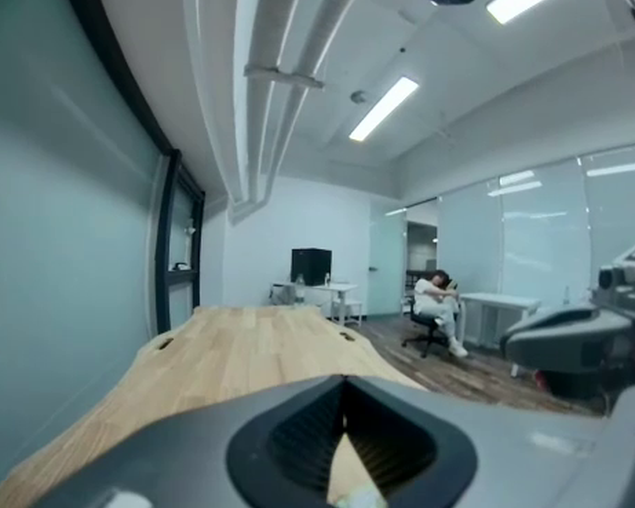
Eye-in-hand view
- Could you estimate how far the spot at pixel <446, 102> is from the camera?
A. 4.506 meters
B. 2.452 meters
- B.
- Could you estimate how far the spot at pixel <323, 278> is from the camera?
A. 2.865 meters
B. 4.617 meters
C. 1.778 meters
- A.
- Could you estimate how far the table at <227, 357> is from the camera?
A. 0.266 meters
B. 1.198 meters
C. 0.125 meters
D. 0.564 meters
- D.
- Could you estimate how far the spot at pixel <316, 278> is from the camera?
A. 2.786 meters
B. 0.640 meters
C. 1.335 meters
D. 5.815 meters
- A.
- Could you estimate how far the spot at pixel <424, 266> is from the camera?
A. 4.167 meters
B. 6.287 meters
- A.
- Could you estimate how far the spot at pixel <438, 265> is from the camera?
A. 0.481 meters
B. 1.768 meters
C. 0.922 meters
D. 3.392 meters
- D.
